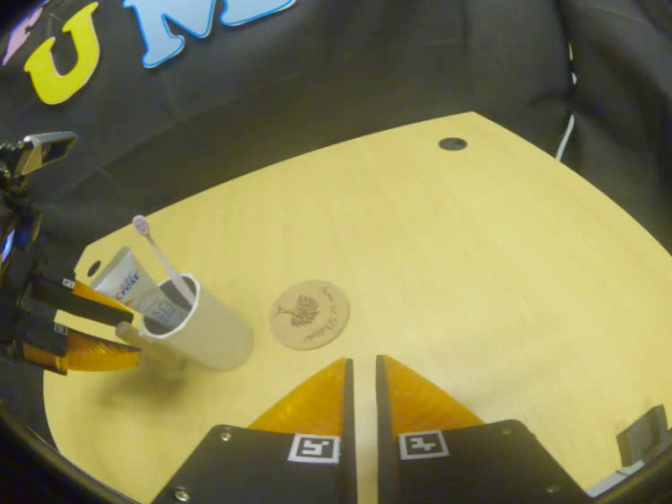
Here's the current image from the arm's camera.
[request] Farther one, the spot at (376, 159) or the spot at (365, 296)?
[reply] Probably the spot at (376, 159).
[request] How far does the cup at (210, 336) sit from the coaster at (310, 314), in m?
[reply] About 0.110 m apart.
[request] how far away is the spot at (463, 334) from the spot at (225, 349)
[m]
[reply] About 0.228 m, straight-line.
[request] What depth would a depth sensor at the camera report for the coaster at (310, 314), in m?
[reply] Maybe 0.301 m.
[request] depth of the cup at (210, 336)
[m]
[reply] Around 0.236 m.
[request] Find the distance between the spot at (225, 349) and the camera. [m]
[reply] I'd say 0.255 m.
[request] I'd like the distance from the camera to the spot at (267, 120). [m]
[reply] About 0.522 m.
